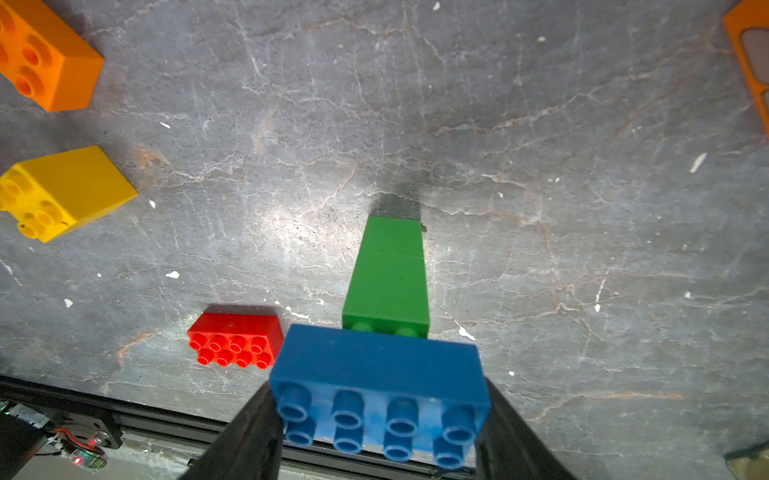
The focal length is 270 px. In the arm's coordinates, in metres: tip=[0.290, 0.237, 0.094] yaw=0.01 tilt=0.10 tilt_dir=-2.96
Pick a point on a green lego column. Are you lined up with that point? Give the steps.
Green lego column: pixel (385, 302)
Spot straight below the gripper: (378, 392)
Error right in the image ≈ 0.000 m
Error up in the image ≈ 0.022 m
Image right, in the arm's axes = (cos(yaw), sin(yaw)) = (cos(0.01), sin(0.01)) = (1.000, 0.010)
Image up, in the arm's axes = (-sin(yaw), cos(yaw)) = (-0.010, 1.000)
Move = error right × image right + error up × image up = 0.000 × (1.000, 0.010) + 0.022 × (-0.010, 1.000) = (0.000, 0.022) m
Goal = tip + move = (0.290, 0.237) + (0.000, 0.022) = (0.290, 0.259) m
Distance to move = √(0.000² + 0.022²) = 0.022 m
Lined up (within 0.02 m)? 0.022 ≥ 0.02, so no
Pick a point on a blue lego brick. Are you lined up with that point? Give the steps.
Blue lego brick: pixel (393, 392)
Spot straight below the gripper: (378, 392)
Error right in the image ≈ 0.005 m
Error up in the image ≈ 0.018 m
Image right, in the arm's axes = (cos(yaw), sin(yaw)) = (cos(0.01), sin(0.01)) = (1.000, 0.010)
Image up, in the arm's axes = (-sin(yaw), cos(yaw)) = (-0.010, 1.000)
Move = error right × image right + error up × image up = 0.005 × (1.000, 0.010) + 0.018 × (-0.010, 1.000) = (0.005, 0.018) m
Goal = tip + move = (0.290, 0.237) + (0.005, 0.018) = (0.295, 0.255) m
Distance to move = √(0.005² + 0.018²) = 0.019 m
Lined up (within 0.02 m)? 0.019 < 0.02, so yes
